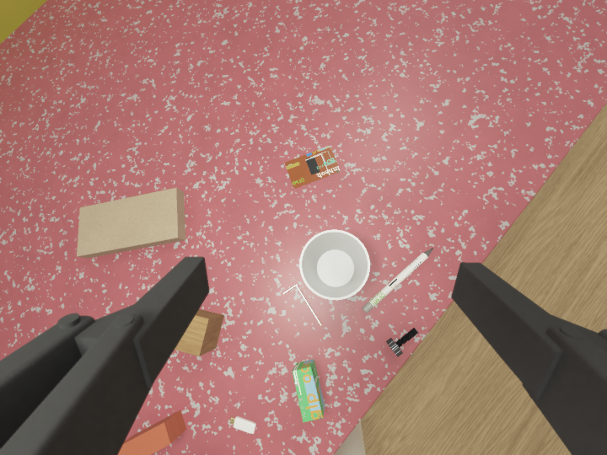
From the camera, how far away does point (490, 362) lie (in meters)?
1.022

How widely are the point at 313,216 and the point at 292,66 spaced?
0.307 meters

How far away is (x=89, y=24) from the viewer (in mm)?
617

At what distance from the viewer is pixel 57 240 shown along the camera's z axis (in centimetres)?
49.3

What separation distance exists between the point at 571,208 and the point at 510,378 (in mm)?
757

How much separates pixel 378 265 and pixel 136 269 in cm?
41.4

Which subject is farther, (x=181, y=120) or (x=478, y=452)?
(x=478, y=452)

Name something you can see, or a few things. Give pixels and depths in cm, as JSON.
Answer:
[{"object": "cup", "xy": [335, 264], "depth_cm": 40.7}, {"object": "bolt", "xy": [401, 341], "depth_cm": 35.9}, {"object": "box", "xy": [308, 390], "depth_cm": 34.0}, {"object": "block", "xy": [201, 334], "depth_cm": 36.5}, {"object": "card", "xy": [312, 167], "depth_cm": 45.3}, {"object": "pen", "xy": [396, 281], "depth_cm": 38.3}]

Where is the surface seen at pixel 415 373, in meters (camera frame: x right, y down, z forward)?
(0.452, 0.592, 1.049)

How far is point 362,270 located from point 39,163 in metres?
0.688

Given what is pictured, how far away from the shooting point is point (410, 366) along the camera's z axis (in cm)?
105.7

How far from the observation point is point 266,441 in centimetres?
36.9

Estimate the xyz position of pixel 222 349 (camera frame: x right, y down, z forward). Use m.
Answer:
(-0.127, 0.191, 0.406)

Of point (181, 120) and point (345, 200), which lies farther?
point (181, 120)

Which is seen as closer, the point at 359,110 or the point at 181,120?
the point at 359,110

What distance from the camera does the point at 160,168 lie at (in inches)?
19.60

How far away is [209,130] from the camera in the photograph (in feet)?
1.647

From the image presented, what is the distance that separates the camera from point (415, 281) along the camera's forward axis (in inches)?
15.33
